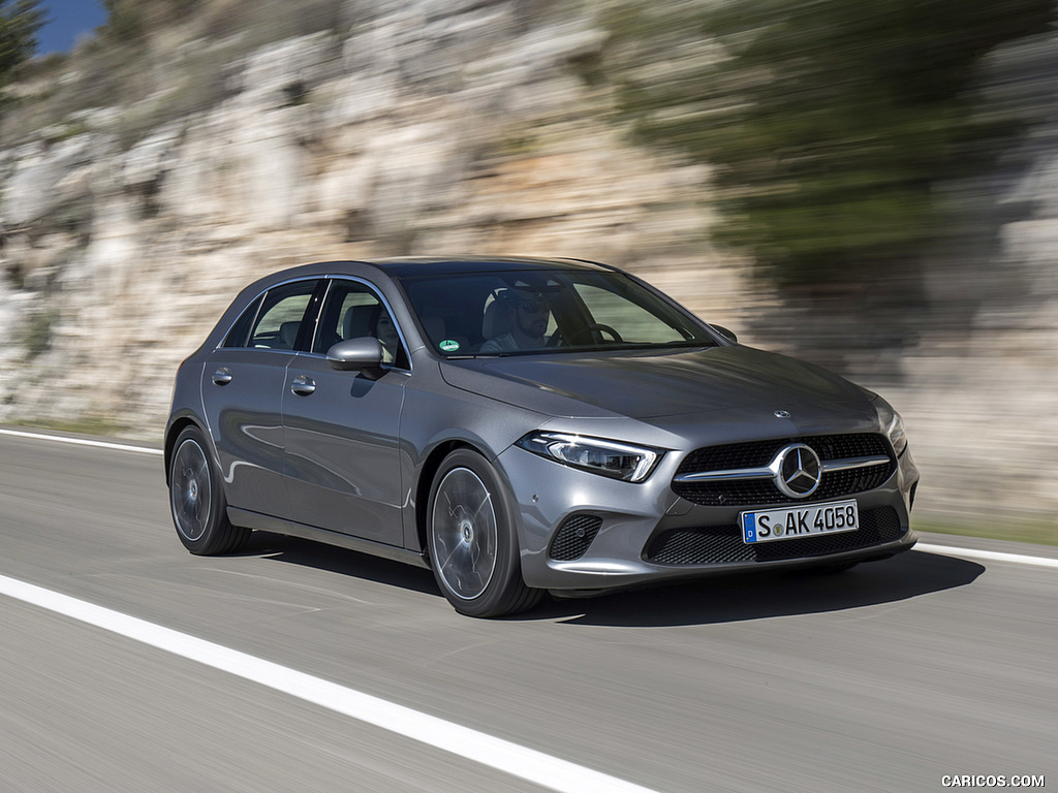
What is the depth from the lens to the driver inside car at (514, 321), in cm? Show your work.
Edges: (483, 320), (549, 320)
Actual span across the line of sight ≈ 30.2 cm
Span in the image = 549 - 483 = 66 px
Focal length ≈ 1460 px
Distance = focal length · actual span / span in the image = 1460 · 30.2 / 66 = 668.1 cm
